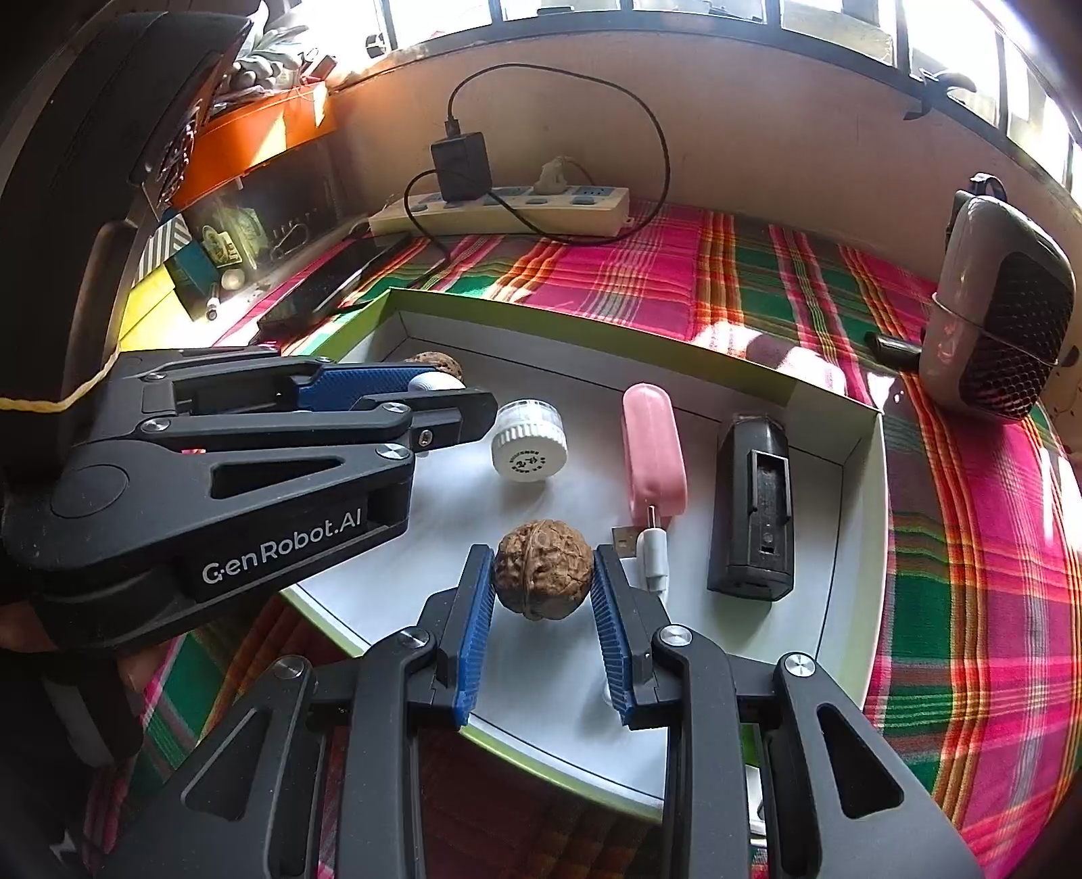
1. Which side of the white cap at pixel (529,447) is the inner side, facing the black charger, in the image, left or right?
Right
2. If someone looked at this image through the back of the sheet, on which side of the walnut would they see the black charger, left or right?
Left
